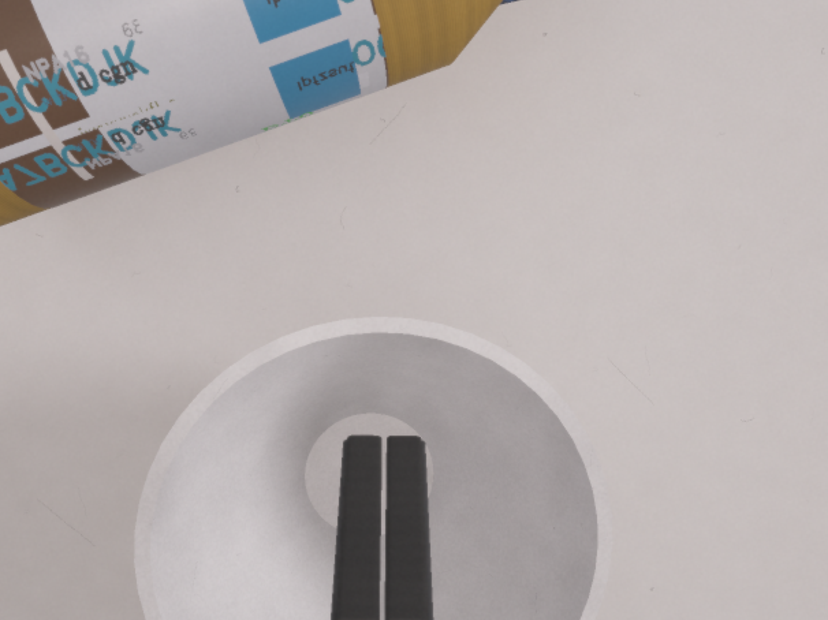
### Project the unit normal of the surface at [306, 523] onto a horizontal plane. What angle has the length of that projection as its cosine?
38°

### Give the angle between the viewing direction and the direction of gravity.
11°

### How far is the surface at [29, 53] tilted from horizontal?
11°

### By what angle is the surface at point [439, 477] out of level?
50°

